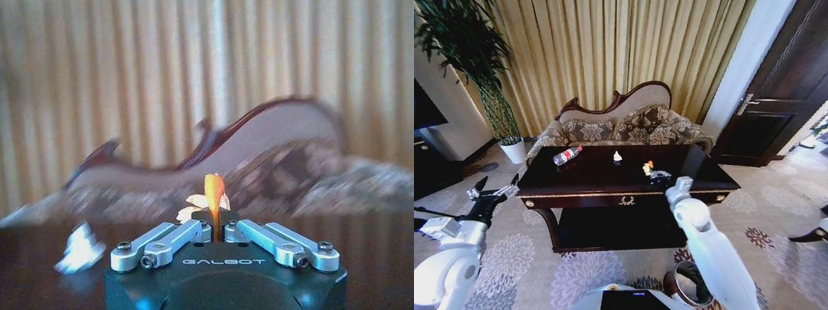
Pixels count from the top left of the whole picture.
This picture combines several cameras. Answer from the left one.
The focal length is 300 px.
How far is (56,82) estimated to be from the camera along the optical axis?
2.288 m

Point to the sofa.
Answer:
(263, 146)

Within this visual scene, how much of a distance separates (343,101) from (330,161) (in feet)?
3.216

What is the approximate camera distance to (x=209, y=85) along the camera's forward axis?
220.7cm

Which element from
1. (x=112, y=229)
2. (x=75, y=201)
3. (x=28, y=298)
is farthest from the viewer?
(x=75, y=201)

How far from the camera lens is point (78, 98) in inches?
90.67

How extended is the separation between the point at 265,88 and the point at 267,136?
72.8cm

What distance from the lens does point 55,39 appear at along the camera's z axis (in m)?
2.238

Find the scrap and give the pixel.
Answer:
[214,193]

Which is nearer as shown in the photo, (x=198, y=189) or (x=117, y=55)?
(x=198, y=189)

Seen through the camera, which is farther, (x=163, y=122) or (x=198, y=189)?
(x=163, y=122)

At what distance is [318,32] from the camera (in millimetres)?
2181

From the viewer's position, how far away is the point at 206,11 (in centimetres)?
214.5

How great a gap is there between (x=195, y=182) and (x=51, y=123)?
1.415m

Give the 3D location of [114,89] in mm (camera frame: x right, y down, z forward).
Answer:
(-716, -509, 2275)

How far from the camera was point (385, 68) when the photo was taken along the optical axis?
2.162m

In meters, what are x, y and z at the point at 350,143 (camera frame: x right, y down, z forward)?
(1.065, -0.093, 2.238)

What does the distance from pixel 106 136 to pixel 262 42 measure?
138.4cm

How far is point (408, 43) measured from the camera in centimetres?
217.8
